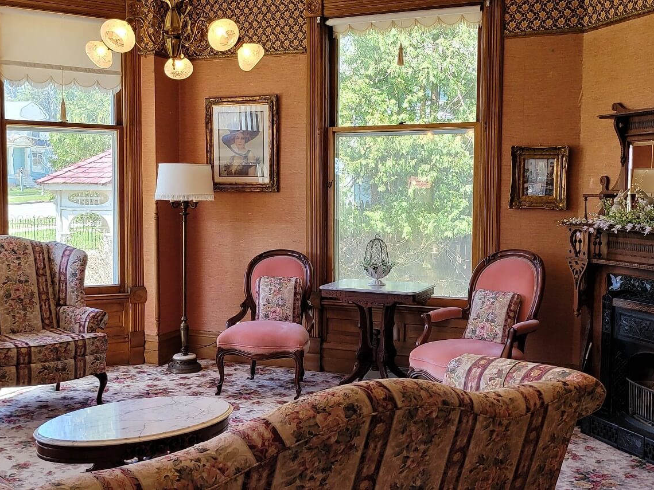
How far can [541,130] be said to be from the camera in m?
5.04

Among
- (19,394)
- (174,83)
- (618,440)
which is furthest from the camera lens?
(174,83)

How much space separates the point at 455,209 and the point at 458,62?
107cm

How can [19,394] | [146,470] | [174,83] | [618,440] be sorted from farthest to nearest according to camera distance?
1. [174,83]
2. [19,394]
3. [618,440]
4. [146,470]

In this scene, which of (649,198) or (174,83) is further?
(174,83)

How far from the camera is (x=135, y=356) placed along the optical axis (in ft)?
19.2

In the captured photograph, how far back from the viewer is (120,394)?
4.97 m

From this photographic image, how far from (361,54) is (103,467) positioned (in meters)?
3.68

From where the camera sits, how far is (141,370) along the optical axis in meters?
5.67

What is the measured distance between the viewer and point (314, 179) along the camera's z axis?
5613mm

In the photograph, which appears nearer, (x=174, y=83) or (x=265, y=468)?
(x=265, y=468)

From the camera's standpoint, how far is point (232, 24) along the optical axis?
11.3ft

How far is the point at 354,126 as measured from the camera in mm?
5566

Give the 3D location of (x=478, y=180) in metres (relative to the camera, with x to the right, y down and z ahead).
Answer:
(1.09, -0.46, 5.26)

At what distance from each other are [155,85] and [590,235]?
3.42m

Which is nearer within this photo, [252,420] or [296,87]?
[252,420]

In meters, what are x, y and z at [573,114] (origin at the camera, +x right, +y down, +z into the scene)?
(1.68, -0.89, 4.98)

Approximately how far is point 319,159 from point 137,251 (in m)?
1.65

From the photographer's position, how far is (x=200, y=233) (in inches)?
236

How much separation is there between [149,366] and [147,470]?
463 centimetres

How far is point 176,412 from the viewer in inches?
125

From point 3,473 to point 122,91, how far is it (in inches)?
126

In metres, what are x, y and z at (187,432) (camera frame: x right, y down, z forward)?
(-0.56, 0.76, 2.90)
